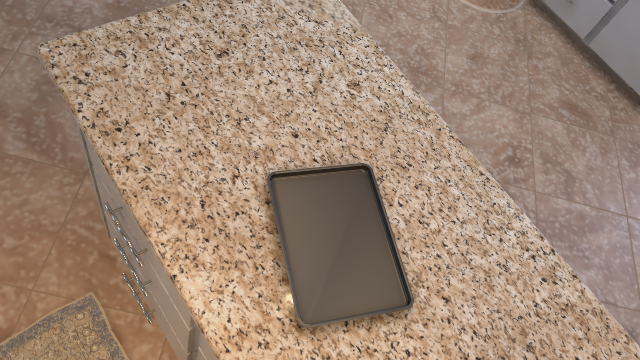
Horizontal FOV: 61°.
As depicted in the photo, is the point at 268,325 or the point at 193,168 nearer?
the point at 268,325

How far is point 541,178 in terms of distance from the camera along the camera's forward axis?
2768 millimetres

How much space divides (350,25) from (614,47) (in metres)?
2.15

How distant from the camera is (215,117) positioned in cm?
140.3

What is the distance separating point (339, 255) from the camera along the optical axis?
128.6 cm

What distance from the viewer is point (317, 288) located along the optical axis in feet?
4.04

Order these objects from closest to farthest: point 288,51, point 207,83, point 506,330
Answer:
point 506,330 → point 207,83 → point 288,51

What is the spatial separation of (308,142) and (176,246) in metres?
0.44

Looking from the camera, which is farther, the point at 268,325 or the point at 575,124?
the point at 575,124

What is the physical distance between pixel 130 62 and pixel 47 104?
1.15 m

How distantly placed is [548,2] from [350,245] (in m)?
2.71

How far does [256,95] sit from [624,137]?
246.5 cm

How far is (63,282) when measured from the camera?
78.86 inches

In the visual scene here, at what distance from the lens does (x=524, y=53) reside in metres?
3.22

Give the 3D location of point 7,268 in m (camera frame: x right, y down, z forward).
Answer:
(-1.143, 0.324, 1.984)

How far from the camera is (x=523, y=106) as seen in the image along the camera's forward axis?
9.836 feet

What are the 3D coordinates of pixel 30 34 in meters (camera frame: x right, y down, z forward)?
(-1.340, -0.674, 2.511)

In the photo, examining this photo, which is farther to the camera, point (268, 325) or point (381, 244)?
point (381, 244)

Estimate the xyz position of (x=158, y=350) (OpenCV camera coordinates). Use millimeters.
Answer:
(-583, 616, 1960)

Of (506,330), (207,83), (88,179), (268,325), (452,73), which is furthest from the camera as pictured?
(452,73)

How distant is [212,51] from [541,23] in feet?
8.56

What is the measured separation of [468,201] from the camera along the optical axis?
4.757 ft

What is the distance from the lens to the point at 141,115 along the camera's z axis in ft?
4.45
